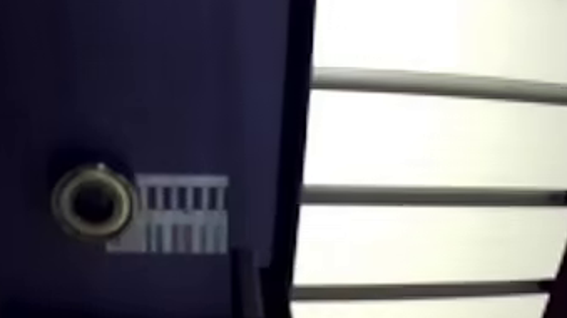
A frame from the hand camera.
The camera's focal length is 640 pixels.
How far away from the viewer does pixel (313, 256) sit? Report lengths in metres. Answer: 0.28
How far away from the viewer does pixel (203, 178) sit? Report lengths in metres. Answer: 0.25
How far away from the viewer does pixel (164, 223) sit? Report lengths in metres. Answer: 0.26
How far away from the viewer does pixel (22, 178) sit? Report lengths in metres. Answer: 0.24
